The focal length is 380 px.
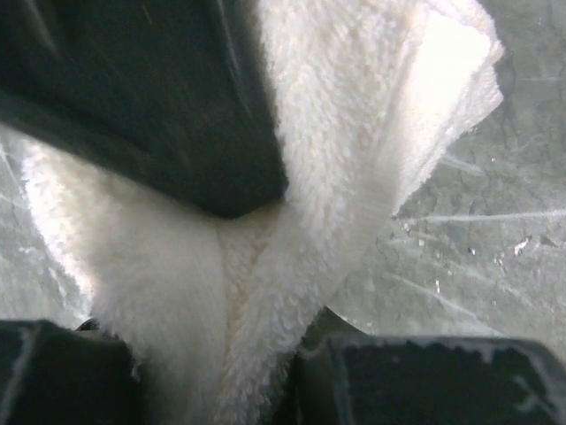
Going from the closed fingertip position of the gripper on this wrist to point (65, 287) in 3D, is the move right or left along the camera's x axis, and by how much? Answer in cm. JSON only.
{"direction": "left", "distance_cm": 10.4}

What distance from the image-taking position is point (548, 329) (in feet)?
0.471

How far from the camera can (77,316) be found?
20.4cm

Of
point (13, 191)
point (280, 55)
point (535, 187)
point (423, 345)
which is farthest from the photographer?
point (13, 191)

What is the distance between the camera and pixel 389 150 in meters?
0.066

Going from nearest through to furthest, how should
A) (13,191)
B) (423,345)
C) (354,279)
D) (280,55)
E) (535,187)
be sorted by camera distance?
(423,345) → (280,55) → (535,187) → (354,279) → (13,191)

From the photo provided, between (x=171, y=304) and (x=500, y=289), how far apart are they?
5.10 inches

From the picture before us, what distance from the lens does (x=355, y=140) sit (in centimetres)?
6.5

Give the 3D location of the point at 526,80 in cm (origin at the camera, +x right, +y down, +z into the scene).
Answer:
(8.2, -4.5, 13.5)

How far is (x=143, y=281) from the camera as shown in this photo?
6.2cm

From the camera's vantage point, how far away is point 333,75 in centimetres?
6.2

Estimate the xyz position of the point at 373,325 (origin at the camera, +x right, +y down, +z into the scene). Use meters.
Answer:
(0.037, 0.047, 0.160)

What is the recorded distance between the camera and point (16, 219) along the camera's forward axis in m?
0.207

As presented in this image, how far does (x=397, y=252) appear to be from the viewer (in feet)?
0.505

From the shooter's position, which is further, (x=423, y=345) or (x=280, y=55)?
(x=280, y=55)

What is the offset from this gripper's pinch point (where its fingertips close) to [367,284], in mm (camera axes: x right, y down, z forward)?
(51, 11, 10)

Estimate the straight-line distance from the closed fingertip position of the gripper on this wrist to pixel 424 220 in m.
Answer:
0.072

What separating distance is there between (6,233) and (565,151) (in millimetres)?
270

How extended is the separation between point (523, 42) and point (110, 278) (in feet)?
0.485

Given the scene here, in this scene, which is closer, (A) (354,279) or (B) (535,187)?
(B) (535,187)

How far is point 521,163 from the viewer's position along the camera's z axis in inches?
5.45

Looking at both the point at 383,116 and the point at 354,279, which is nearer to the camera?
the point at 383,116

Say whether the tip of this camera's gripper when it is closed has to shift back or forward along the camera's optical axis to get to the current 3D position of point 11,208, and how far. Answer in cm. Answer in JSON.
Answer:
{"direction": "forward", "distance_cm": 5.9}

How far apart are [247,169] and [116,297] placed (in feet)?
0.100

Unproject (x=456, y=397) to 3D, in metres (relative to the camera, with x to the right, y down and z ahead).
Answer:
(0.014, 0.015, 0.032)
